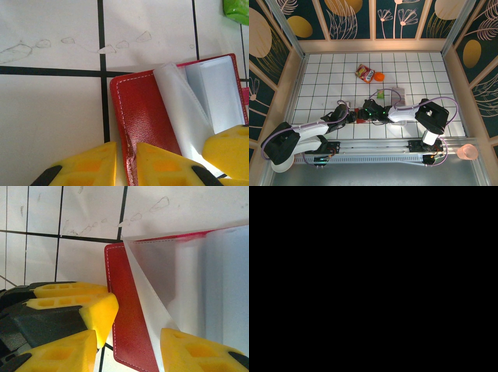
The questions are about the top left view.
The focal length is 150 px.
For pixel [235, 12] and the white tiled table @ [51, 109], whose distance to the camera is larger? That's pixel [235, 12].
how far is the white tiled table @ [51, 109] from pixel [197, 47] in real life I'd say 14.0 cm.
Give me the range from the camera to pixel [205, 49]. Its depth is about 15.5 cm.
Distance from camera to pixel [105, 168]: does it exceed 10 cm? True or false? False
please estimate depth for pixel [144, 80] Close to 10.4 cm.
How far would I have to move to get from pixel [94, 46] to pixel [235, 12] in a straight line? About 17.3 cm.
Pixel [94, 46] is it farther from camera than pixel [197, 47]? True or false? False
